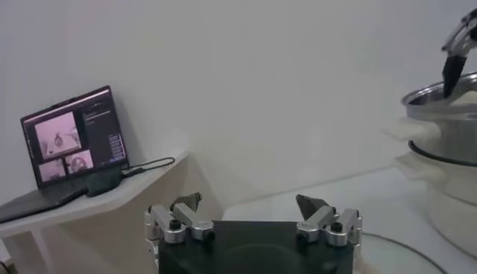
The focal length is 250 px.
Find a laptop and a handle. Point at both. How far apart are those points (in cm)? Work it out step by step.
Laptop: at (71, 131), depth ~ 79.8 cm
Handle: at (416, 170), depth ~ 35.9 cm
Difference across the image ~ 81.6 cm
Depth difference = 79.8 - 35.9 = 43.9 cm
Total distance = sqrt(difference across the image**2 + depth difference**2) = sqrt(81.6**2 + 43.9**2) = 92.7 cm
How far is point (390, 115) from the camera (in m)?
0.66
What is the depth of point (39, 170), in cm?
83.6
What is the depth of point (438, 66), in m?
0.62
